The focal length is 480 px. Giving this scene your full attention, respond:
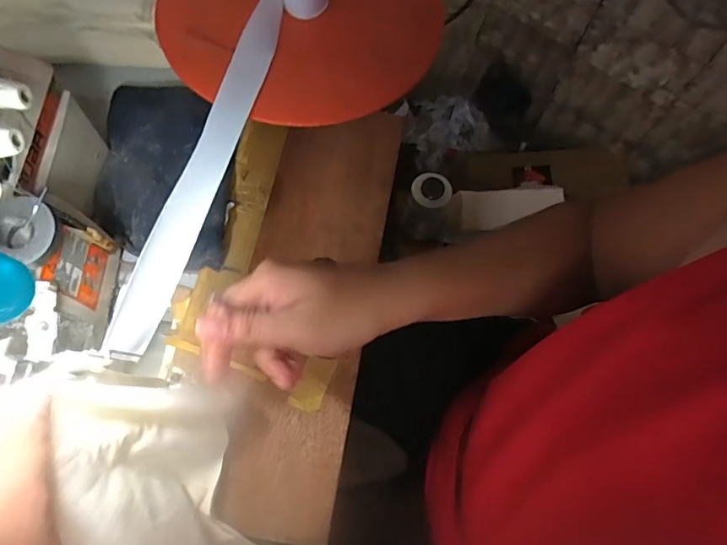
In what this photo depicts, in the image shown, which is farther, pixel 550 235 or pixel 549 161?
pixel 549 161

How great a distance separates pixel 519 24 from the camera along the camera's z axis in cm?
95.8

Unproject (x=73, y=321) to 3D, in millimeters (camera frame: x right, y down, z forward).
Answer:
(-215, 36, 353)

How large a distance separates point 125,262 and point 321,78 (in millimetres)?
235

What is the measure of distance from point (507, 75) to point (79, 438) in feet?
3.489

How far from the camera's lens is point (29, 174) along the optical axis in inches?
13.06

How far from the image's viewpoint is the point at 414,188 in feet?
2.177

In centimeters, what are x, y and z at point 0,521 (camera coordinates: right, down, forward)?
(-14.8, 10.2, 19.4)

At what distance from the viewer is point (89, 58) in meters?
0.477

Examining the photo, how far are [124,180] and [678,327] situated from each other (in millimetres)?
418

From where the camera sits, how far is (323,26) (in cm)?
40.9

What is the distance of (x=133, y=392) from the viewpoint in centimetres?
29.2

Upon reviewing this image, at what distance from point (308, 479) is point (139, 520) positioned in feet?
0.434

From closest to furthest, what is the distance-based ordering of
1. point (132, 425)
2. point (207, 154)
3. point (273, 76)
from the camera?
point (132, 425), point (207, 154), point (273, 76)

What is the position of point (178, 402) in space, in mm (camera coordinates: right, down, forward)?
(-120, 84, 308)

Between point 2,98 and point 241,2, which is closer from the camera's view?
point 2,98

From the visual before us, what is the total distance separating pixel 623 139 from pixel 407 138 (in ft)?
1.569

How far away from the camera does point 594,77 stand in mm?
917

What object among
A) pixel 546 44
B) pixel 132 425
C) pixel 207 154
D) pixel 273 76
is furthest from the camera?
pixel 546 44

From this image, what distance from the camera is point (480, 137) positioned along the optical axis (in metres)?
1.154

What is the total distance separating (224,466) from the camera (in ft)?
1.170

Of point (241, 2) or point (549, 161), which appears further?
point (549, 161)

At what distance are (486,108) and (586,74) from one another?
0.250 metres
